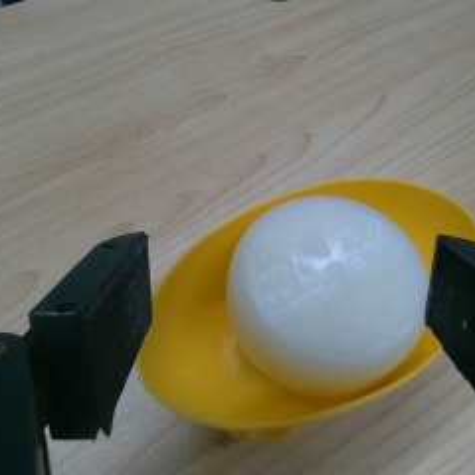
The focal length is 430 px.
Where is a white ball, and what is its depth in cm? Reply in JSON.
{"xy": [327, 282], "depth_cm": 13.0}
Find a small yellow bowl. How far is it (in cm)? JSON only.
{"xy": [204, 380], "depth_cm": 14.3}
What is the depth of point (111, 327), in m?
0.077
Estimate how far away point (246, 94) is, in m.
0.277
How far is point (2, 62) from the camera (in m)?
0.289
